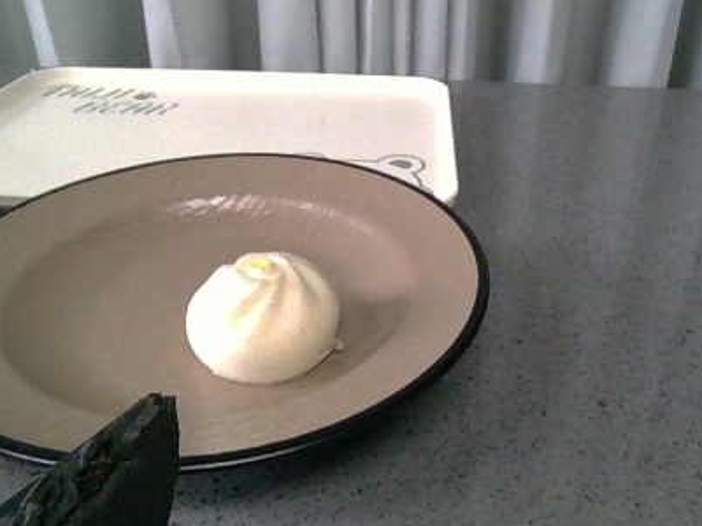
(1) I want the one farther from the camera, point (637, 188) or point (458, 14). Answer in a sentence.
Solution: Measured from the camera, the farther of point (637, 188) and point (458, 14) is point (458, 14).
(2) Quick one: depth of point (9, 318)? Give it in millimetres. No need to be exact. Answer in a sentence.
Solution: Point (9, 318) lies at roughly 280 mm from the camera.
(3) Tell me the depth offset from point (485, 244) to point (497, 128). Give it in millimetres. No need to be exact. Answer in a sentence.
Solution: Measured from the camera, point (497, 128) sits behind point (485, 244) by 170 mm.
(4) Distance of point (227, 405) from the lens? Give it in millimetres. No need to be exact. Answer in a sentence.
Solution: The distance between the lens and point (227, 405) is 261 mm.
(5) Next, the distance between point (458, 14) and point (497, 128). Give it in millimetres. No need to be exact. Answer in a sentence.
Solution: A straight line from point (458, 14) to point (497, 128) would be 154 mm long.
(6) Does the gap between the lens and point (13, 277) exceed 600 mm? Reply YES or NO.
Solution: NO.
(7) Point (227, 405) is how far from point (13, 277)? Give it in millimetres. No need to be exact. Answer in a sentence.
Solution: The straight-line distance between point (13, 277) and point (227, 405) is 112 mm.
